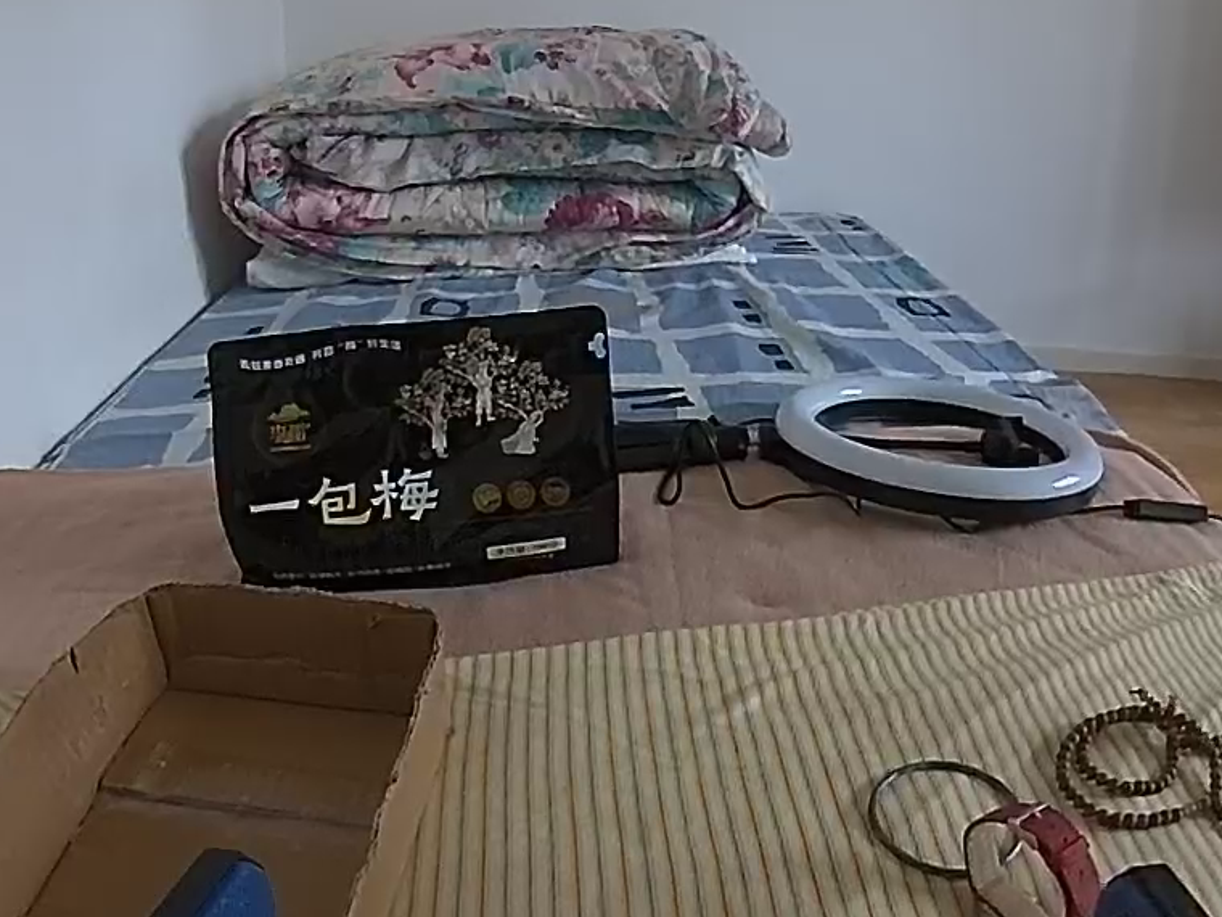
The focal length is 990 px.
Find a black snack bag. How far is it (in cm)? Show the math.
Position in the image: (449, 451)
Edges: (404, 324), (427, 584)
Size in the image = √((427 − 404)² + (584 − 324)²) = 261 px
Real size ≈ 15.2 cm
Distance from the camera = focal length × real size ÷ size in the image = 990 × 15.2 ÷ 261 = 57.7 cm
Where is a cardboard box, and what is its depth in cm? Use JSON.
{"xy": [280, 726], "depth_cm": 44.6}
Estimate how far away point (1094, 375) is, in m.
1.95
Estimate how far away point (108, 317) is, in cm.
91.7
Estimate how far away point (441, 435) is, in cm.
55.8
